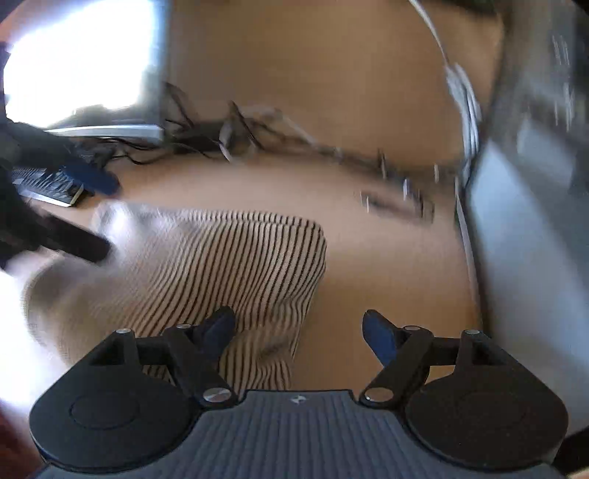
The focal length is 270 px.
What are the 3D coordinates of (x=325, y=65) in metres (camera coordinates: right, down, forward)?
(0.041, -0.283, 0.347)

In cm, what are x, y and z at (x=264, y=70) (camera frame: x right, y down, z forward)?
(-5.7, -29.6, 37.9)

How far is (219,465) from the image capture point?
1.36 inches

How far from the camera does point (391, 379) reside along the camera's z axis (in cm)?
6.2

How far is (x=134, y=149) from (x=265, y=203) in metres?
0.34

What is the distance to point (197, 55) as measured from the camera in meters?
0.39

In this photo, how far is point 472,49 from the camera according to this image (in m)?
0.25

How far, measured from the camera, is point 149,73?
0.776ft

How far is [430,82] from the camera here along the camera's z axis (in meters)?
0.31

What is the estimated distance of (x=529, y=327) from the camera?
0.12m

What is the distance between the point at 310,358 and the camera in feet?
0.57

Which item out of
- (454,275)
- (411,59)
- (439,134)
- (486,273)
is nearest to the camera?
(486,273)

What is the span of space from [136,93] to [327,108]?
28.1 centimetres

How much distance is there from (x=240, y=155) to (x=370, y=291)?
0.31 metres

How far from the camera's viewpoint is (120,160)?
1.304ft

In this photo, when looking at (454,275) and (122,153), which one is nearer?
(454,275)

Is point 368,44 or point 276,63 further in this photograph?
point 276,63

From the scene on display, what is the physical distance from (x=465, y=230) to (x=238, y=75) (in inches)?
16.64

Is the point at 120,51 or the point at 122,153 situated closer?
the point at 120,51

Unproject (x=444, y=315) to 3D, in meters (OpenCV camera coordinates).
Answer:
(0.121, 0.054, 0.202)

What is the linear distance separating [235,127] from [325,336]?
335mm

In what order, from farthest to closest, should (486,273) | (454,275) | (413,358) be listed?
(454,275)
(486,273)
(413,358)

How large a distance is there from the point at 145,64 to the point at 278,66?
21.6cm
